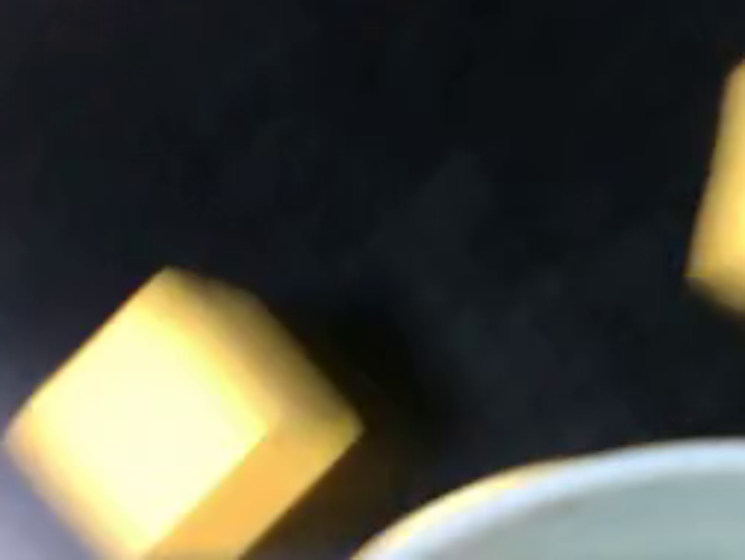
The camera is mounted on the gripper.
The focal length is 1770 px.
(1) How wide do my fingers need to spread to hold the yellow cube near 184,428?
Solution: Something like 5.7 centimeters.
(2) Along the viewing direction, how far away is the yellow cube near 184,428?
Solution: It's about 31.2 centimeters away.
